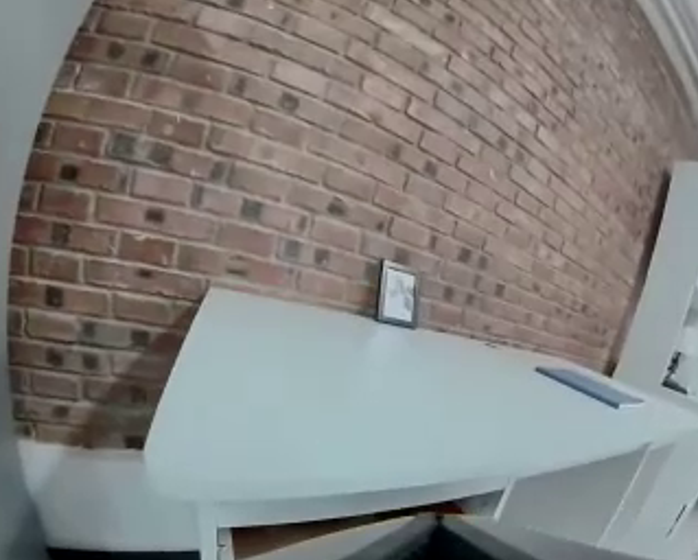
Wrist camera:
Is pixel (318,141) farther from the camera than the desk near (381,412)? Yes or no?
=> Yes
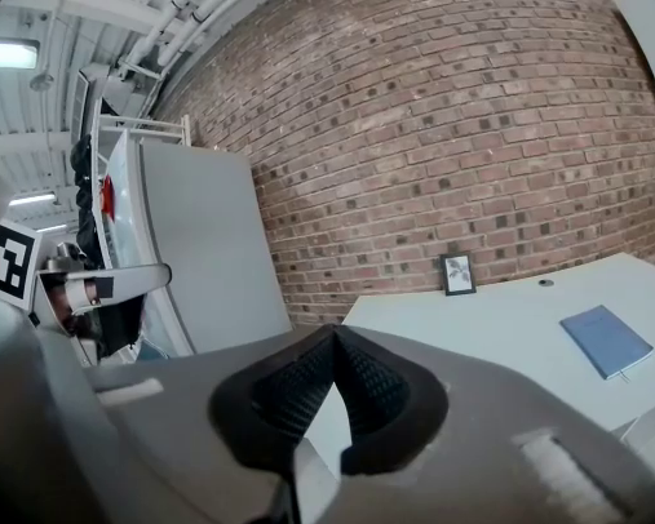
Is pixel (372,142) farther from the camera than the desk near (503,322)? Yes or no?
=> Yes
